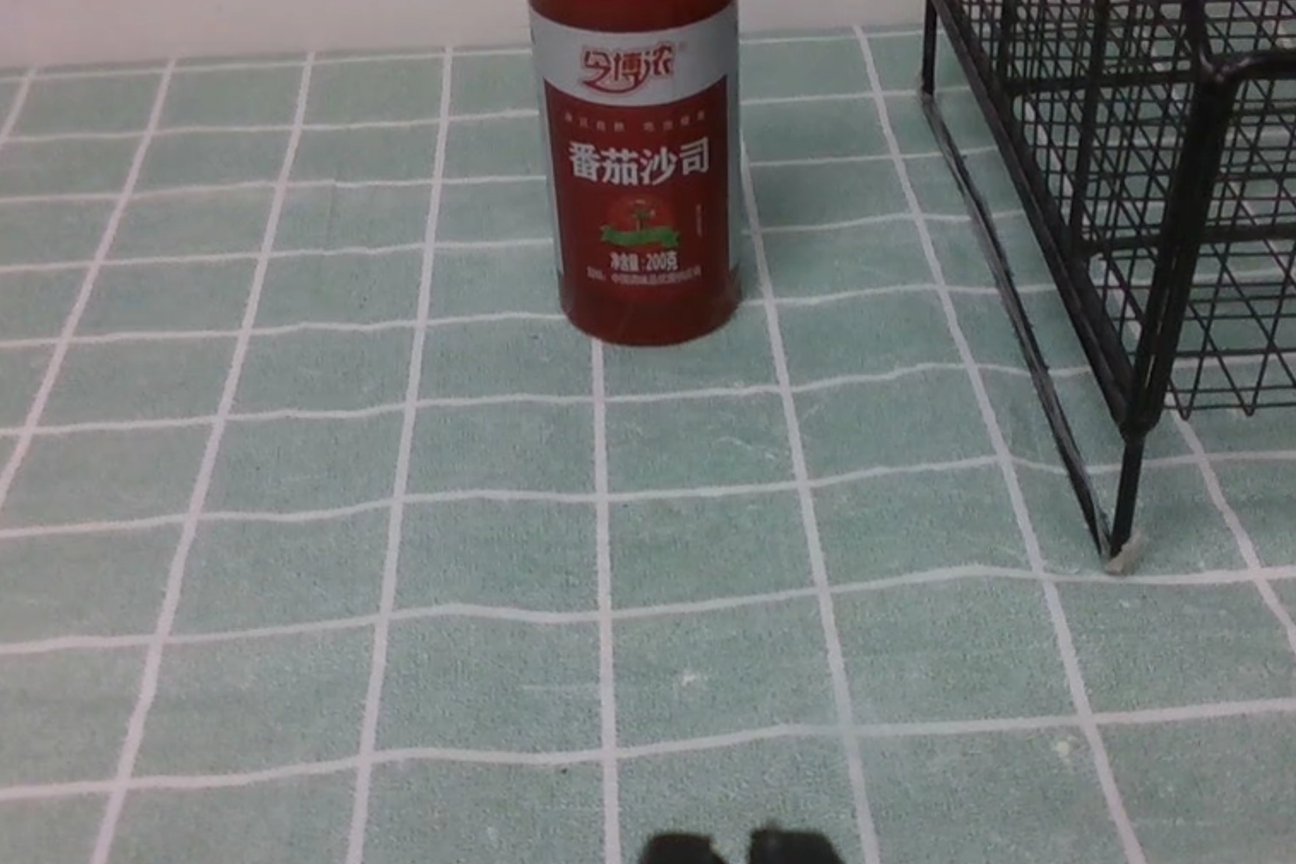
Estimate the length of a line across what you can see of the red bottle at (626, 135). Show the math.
Real size: about 4.7 cm
Edge pixels: (544, 137), (736, 133)
Size in the image = sqrt((736 - 544)^2 + (137 - 133)^2) = 192 px
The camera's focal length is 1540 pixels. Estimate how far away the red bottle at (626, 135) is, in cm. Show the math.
Distance = focal length * real size / size in the image = 1540 * 4.7 / 192 = 37.7 cm
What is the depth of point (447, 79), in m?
0.53
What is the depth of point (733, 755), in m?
0.30
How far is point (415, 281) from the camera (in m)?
0.43
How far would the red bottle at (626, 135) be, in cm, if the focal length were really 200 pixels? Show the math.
Distance = focal length * real size / size in the image = 200 * 4.7 / 192 = 4.9 cm
